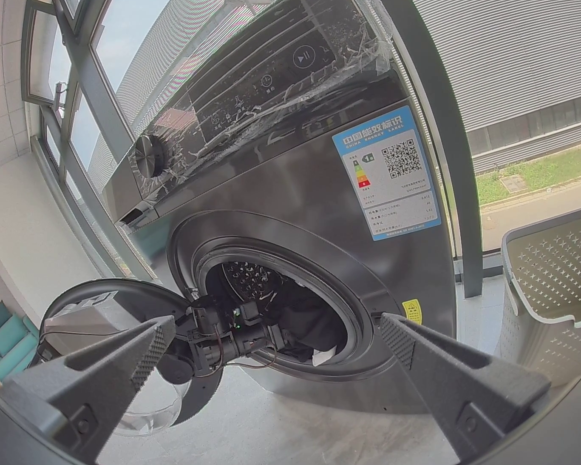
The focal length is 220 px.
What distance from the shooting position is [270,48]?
0.464 feet

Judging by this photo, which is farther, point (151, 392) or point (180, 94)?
point (151, 392)

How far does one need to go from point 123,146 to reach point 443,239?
1.550 meters

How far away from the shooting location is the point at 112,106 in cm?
99.6

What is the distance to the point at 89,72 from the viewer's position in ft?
2.780

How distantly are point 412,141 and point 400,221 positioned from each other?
73 millimetres

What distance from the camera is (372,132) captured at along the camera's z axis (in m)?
0.157

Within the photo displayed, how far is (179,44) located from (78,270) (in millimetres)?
3868

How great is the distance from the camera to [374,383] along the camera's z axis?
397mm

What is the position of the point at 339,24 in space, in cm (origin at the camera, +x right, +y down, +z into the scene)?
(3.8, -14.5, 11.4)

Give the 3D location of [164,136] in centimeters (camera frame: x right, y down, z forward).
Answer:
(-15.6, -11.6, 23.2)

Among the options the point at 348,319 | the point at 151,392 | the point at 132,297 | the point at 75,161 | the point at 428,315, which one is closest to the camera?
the point at 428,315

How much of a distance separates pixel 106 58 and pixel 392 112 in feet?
5.738

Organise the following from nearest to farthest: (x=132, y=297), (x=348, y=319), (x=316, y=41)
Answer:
(x=316, y=41)
(x=348, y=319)
(x=132, y=297)

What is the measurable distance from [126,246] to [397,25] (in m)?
2.931

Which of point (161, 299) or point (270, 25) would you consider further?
point (161, 299)

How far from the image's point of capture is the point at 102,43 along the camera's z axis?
811mm

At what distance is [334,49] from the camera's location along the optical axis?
0.409 ft

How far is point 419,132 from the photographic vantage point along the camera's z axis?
0.477ft

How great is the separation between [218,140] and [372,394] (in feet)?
1.897

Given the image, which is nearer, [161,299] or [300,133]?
[300,133]

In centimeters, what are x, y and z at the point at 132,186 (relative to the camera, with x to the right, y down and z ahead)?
(-26.6, -7.1, 31.5)

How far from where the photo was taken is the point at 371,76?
0.130 meters
